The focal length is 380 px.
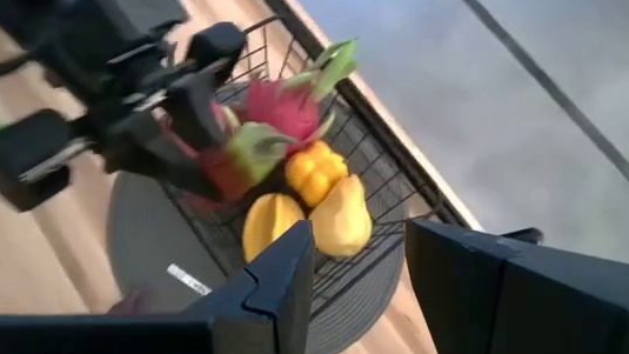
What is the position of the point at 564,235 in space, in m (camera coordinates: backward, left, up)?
(-1.480, -0.998, -0.235)

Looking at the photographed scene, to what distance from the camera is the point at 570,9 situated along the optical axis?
6.224 ft

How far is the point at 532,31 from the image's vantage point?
1806 millimetres

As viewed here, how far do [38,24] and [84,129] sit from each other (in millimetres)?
79

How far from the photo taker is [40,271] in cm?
43.2

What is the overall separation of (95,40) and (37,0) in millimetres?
64

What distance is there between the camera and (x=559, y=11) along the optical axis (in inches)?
74.01

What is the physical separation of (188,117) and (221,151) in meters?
0.035

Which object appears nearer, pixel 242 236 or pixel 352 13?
pixel 242 236

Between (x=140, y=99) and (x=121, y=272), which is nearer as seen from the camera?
(x=140, y=99)

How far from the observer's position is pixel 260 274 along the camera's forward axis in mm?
70

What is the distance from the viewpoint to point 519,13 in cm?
182.9

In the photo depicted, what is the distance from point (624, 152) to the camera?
1.670 m

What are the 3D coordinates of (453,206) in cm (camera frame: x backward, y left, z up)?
(-52.0, -19.1, -4.1)

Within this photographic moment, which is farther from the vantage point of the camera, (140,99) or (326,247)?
(326,247)

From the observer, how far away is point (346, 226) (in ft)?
1.374

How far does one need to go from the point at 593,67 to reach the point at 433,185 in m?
1.835

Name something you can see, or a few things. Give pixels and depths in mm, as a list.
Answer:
- dragon fruit (285,111): 416 mm
